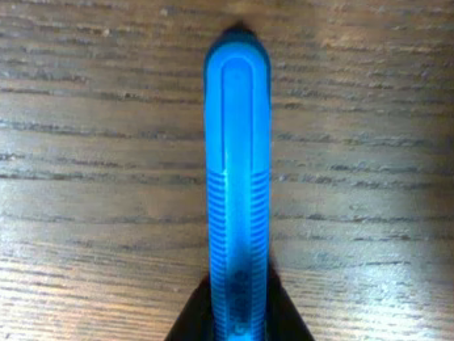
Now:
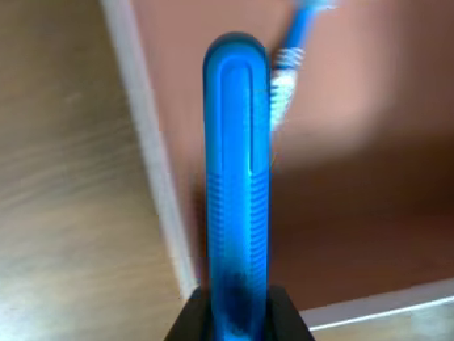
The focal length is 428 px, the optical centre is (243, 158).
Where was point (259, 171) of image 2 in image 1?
moved
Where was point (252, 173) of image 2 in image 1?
moved
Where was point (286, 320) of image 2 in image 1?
on the gripper
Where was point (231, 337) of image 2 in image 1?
moved
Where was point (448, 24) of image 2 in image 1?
out of view
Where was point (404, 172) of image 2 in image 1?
out of view
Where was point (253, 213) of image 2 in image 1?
moved
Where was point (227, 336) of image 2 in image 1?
moved
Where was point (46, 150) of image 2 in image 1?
[300, 131]
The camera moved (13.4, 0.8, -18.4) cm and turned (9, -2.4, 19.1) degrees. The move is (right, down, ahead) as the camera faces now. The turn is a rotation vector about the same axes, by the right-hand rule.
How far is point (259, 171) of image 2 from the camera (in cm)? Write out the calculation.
Same point in image 1: it moved, so can't triangulate
Estimated depth ≈ 7.7 cm
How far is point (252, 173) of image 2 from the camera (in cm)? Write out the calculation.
Same point in image 1: it moved, so can't triangulate
Estimated depth ≈ 7.6 cm
